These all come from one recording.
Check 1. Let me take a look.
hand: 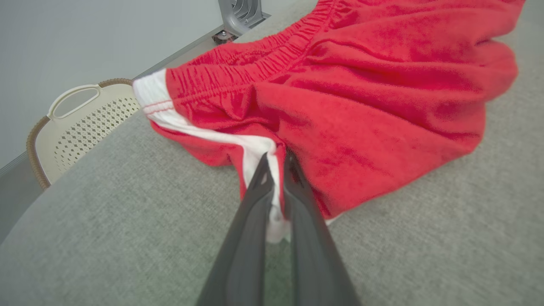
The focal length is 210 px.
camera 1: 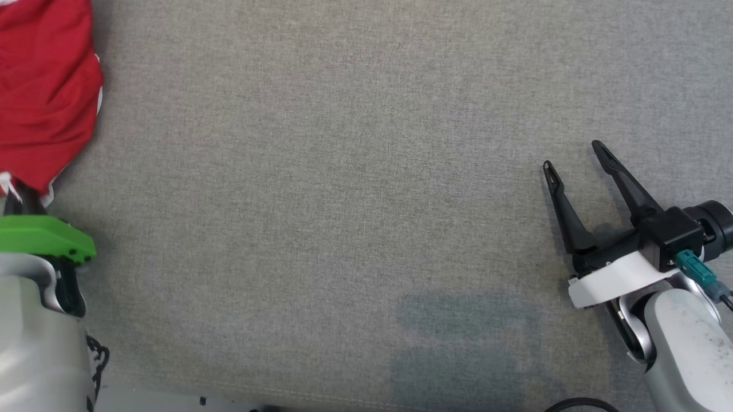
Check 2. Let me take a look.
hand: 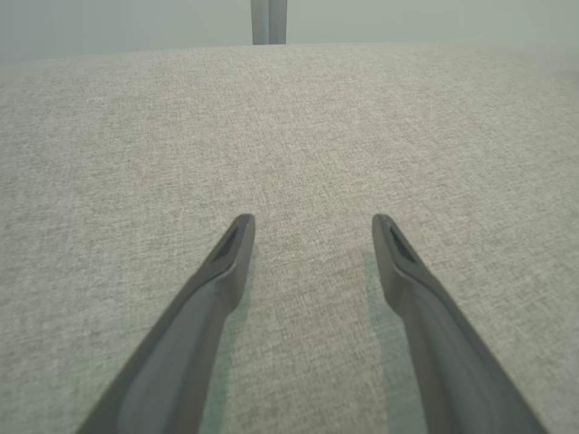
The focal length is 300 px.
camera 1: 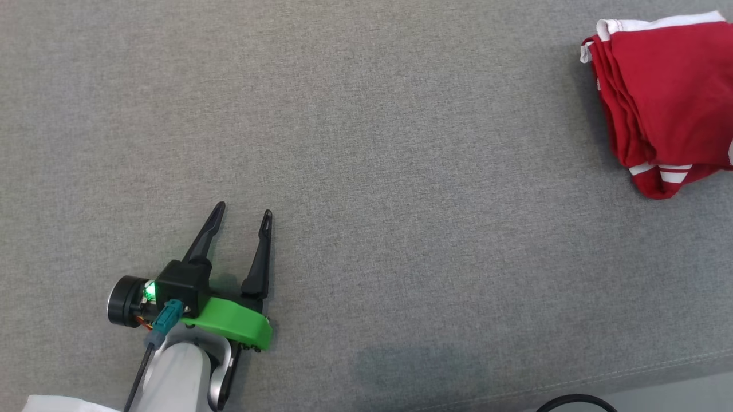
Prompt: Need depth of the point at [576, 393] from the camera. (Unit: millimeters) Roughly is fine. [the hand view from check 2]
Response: 83mm

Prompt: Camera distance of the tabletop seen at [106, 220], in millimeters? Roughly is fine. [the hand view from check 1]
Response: 84mm

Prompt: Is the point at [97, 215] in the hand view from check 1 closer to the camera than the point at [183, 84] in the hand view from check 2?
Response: Yes

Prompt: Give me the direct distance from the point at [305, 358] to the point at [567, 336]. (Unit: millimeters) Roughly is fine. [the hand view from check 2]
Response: 90mm

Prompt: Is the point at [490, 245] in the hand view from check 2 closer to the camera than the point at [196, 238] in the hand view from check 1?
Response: No

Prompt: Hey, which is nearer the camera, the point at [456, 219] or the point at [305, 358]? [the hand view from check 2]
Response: The point at [305, 358]

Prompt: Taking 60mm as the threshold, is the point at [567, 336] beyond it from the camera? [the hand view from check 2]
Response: Yes

